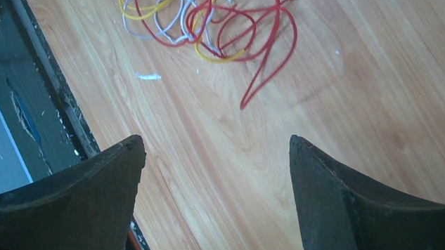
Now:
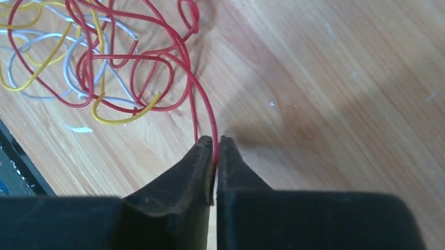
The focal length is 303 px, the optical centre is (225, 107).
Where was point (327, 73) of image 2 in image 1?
[385, 28]
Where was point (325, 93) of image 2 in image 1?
[381, 43]
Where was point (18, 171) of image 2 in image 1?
[61, 120]
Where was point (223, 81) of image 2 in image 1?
[300, 33]
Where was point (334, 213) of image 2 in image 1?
on the gripper
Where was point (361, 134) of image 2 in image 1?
[403, 75]
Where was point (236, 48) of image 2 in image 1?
[317, 9]
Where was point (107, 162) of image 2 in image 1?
[167, 107]
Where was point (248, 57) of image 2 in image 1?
[325, 16]
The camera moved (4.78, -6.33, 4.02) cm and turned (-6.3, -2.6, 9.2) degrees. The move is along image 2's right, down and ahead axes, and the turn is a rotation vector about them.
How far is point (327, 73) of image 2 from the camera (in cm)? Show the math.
Same point in image 1: (385, 28)
Lens distortion: small
Corrected for the turn = (385, 28) rotated by (6.3, 2.6, -9.2) degrees = (391, -39)
Parallax in y = -39 − 73 = -112 px
Pixels from centre = -39 − 107 = -146 px
Depth = (focal length × move down − pixels from centre × move ahead) / parallax = (303 × (-6.33) − (-146) × 4.02) / (-112) = (-1917.99 − (-586.92)) / (-112) = -1331.07 / (-112) = 11.9 cm
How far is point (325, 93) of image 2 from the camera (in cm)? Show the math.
Same point in image 1: (381, 43)
Lens distortion: small
Corrected for the turn = (381, 43) rotated by (6.3, 2.6, -9.2) degrees = (389, -22)
Parallax in y = -22 − 93 = -115 px
Pixels from centre = -22 − 107 = -129 px
Depth = (focal length × move down − pixels from centre × move ahead) / parallax = (303 × (-6.33) − (-129) × 4.02) / (-115) = (-1917.99 − (-518.58)) / (-115) = -1399.41 / (-115) = 12.2 cm
